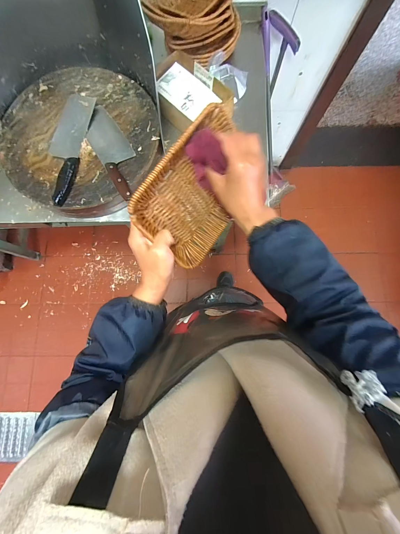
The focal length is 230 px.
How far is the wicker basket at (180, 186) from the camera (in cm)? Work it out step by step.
Edges: (232, 110), (136, 228)
Physical size ≈ 22.7 cm
Size in the image = √((232 - 136)² + (228 - 110)²) = 152 px
Distance = focal length × physical size / size in the image = 230 × 22.7 / 152 = 34.3 cm
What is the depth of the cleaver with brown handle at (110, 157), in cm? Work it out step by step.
Edges: (97, 106), (127, 201)
Physical size ≈ 26.2 cm
Size in the image = √((127 - 97)² + (201 - 106)²) = 100 px
Distance = focal length × physical size / size in the image = 230 × 26.2 / 100 = 60.3 cm
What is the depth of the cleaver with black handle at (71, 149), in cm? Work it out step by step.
Edges: (82, 95), (54, 205)
Physical size ≈ 29.8 cm
Size in the image = √((82 - 54)² + (205 - 95)²) = 114 px
Distance = focal length × physical size / size in the image = 230 × 29.8 / 114 = 60.1 cm
